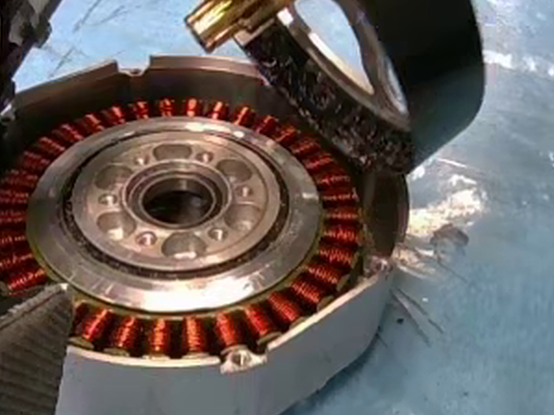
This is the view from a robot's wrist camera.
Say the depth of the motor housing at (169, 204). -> 0.161 m
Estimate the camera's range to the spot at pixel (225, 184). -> 0.156 m
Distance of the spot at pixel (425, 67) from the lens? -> 0.101 m
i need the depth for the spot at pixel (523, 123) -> 0.244 m
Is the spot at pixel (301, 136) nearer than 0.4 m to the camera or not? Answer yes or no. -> yes
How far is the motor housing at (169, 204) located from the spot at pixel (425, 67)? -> 0.077 m
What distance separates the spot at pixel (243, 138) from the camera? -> 0.168 m
